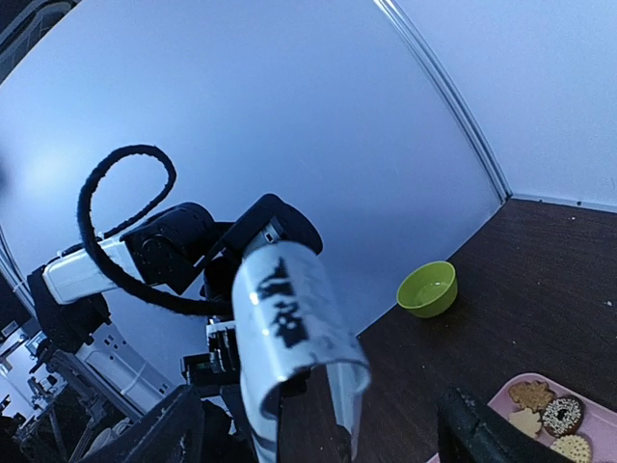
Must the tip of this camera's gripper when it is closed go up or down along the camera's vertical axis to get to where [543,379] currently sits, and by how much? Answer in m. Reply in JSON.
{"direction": "down", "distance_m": 0.115}

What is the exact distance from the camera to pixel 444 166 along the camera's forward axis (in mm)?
669

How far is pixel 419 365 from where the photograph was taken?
0.451 meters

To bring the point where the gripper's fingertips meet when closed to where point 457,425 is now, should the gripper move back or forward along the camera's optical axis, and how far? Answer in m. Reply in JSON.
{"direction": "back", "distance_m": 0.019}

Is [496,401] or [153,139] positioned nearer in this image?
[496,401]

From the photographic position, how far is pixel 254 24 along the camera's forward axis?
0.549 m

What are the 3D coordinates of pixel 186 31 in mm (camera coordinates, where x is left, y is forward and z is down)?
(248, 526, -386)

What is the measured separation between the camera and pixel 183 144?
568 mm

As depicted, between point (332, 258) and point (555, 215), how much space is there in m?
0.452

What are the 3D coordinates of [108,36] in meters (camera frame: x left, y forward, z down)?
(0.417, 0.493, -0.391)

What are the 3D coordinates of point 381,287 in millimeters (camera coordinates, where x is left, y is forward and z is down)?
(-145, 686, 126)

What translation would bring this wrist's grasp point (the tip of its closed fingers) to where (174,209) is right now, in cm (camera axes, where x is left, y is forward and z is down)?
(14.1, 21.5, -7.4)

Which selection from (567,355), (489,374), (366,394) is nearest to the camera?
(567,355)

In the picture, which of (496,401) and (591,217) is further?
(591,217)

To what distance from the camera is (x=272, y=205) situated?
273 millimetres

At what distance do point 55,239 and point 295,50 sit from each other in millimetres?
632

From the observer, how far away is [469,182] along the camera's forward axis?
0.686 meters

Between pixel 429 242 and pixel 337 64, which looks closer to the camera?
pixel 337 64

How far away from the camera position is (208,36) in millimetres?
536

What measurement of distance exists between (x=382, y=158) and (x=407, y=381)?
421 mm

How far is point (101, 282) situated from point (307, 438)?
38.7 centimetres

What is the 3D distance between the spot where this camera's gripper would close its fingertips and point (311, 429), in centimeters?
46.3

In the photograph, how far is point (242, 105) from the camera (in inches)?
22.65

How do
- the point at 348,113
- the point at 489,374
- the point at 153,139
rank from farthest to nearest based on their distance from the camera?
the point at 348,113 > the point at 153,139 > the point at 489,374

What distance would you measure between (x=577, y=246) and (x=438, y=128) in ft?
1.254

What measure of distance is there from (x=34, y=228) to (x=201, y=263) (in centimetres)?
56.2

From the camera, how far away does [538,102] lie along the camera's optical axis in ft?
1.462
